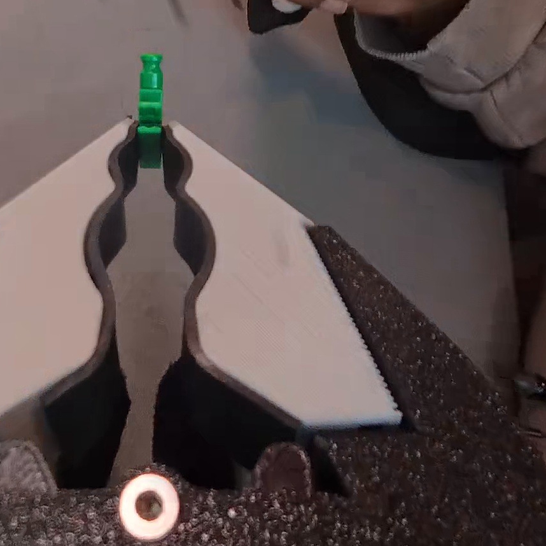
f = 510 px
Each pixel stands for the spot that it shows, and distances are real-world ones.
Pixel (x=436, y=292) and pixel (x=59, y=517) sit about twenty-six centimetres from each other.
The distance between the lens and pixel (x=256, y=188) is eleven centimetres.
Seen from the camera, pixel (x=438, y=401) lies at a depth of eight centimetres.
